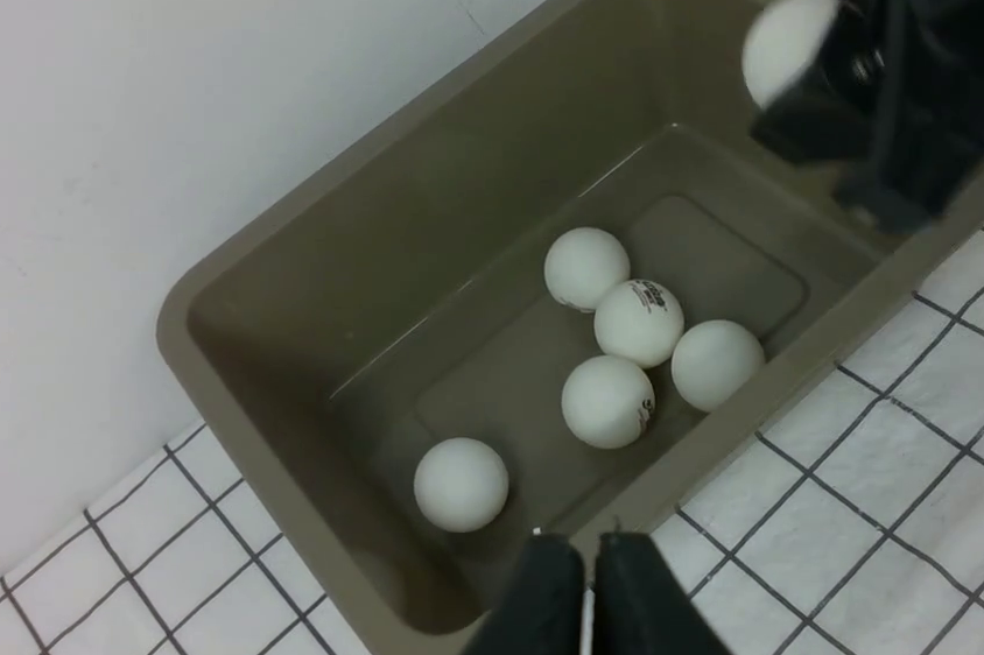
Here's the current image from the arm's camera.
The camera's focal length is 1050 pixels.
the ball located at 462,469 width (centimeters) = 3.9
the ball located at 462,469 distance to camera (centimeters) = 43.3
